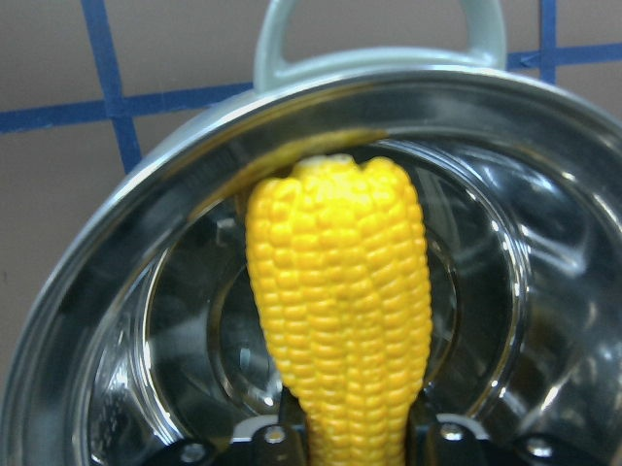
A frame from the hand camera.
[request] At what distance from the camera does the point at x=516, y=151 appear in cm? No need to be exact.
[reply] roughly 14 centimetres
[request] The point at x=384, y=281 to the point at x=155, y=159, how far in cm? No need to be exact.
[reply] roughly 6 centimetres
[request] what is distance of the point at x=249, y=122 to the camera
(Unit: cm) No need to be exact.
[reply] roughly 11 centimetres
